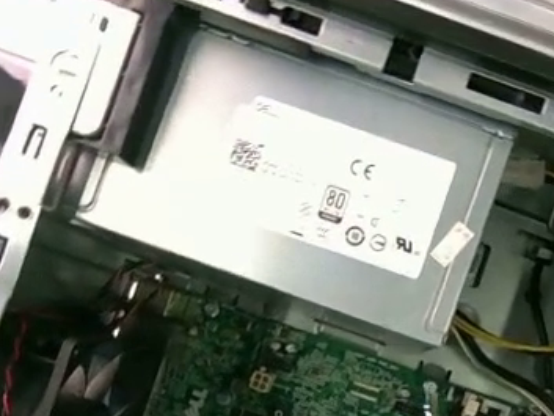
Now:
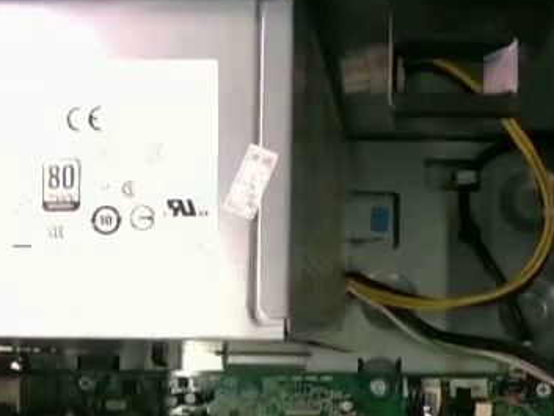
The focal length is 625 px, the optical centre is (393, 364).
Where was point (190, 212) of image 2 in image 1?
[408, 249]
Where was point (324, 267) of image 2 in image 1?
hidden
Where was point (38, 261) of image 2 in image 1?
[303, 246]
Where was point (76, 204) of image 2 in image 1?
[339, 219]
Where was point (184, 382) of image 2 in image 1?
[285, 334]
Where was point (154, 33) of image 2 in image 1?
[423, 132]
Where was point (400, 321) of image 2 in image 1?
[464, 342]
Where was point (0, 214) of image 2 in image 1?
[289, 209]
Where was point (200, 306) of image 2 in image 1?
[395, 309]
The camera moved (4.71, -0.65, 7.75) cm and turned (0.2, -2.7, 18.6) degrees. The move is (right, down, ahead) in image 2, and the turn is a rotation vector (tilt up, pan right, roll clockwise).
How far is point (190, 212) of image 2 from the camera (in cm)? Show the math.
In image 1: (408, 249)
Lens distortion: small
With the camera's turn undone = (408, 249) rotated by (-0.2, 2.7, -18.6) degrees = (400, 248)
Shift in x = 400 - 190 = 210 px
Pixels from centre = 400 - 393 = 7 px
Depth = (focal length * move right - pixels from centre * move ahead) / shift = (625 * 4.71 - 7 * 7.75) / 210 = (2943.75 - 54.25) / 210 = 2889.5 / 210 = 13.8 cm
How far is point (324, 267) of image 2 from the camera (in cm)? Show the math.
In image 1: hidden, so can't triangulate
Estimated depth ≈ 19.2 cm
